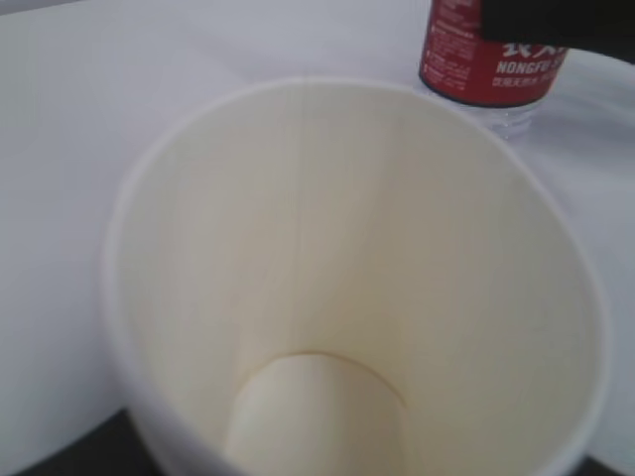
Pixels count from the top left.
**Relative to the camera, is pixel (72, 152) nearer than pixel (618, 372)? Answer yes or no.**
no

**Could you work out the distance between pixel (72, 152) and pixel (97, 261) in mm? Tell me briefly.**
I'd say 75 millimeters.

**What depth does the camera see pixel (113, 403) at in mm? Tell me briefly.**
It's 135 millimeters away.

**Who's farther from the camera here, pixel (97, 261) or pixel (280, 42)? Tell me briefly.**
That's pixel (280, 42).

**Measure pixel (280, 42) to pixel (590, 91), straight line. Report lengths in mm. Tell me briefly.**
About 229 millimeters apart.

